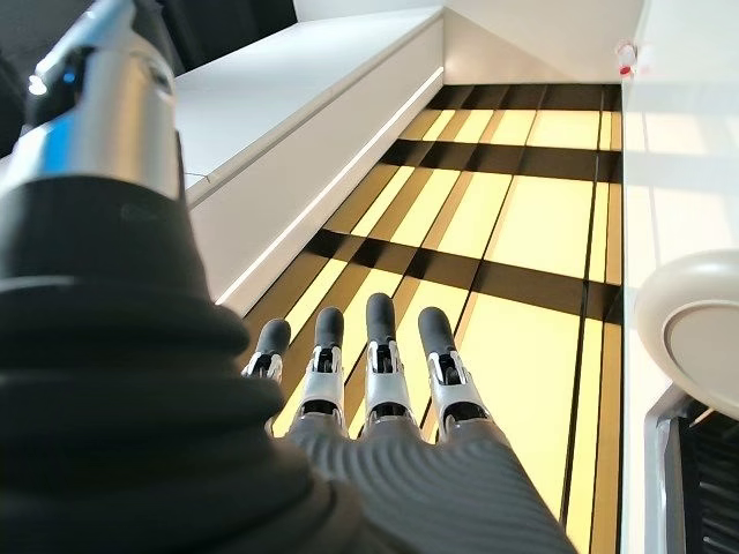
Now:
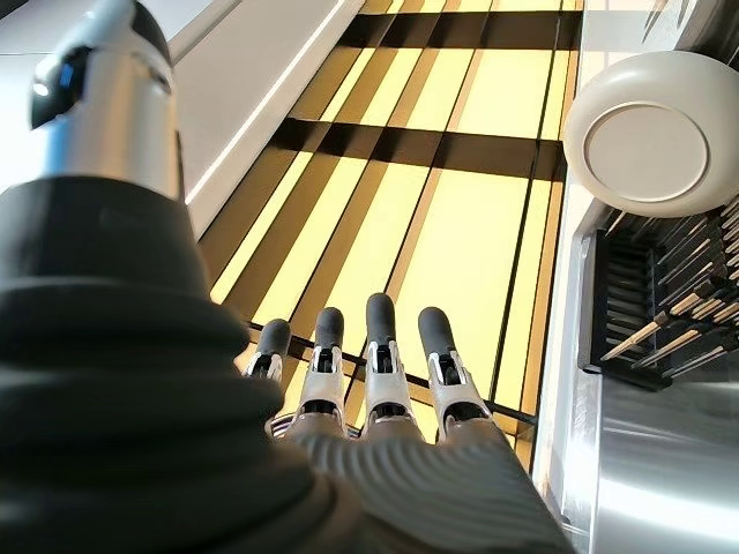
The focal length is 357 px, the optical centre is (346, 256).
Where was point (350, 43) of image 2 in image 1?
[389, 161]
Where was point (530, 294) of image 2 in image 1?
[594, 476]
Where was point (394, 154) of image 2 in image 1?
[426, 272]
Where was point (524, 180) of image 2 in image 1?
[573, 317]
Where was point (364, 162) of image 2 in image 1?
[397, 276]
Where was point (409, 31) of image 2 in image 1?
[445, 156]
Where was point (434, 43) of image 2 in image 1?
[470, 167]
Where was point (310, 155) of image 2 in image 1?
[344, 263]
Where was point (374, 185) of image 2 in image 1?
[407, 299]
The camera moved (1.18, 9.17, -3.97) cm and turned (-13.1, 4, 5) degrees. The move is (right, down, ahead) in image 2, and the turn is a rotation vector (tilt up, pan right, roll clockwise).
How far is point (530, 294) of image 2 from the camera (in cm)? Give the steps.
Same point in image 1: (594, 476)
Lens distortion: too large to triangulate
Estimated depth: about 68.1 cm
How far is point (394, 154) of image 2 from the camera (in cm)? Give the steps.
Same point in image 1: (426, 272)
Lens distortion: small
Without the rotation = (426, 272) rotated by (13.1, -4, -5) degrees = (399, 184)
Parallax in y = 184 - 154 = 30 px
Pixels from centre = 184 - 256 = -72 px
Depth = (focal length * move down - pixels from centre * move ahead) / parallax = (357 * 9.17 - (-72) * (-3.97)) / 30 = (3273.69 - 285.84) / 30 = 2987.85 / 30 = 99.6 cm
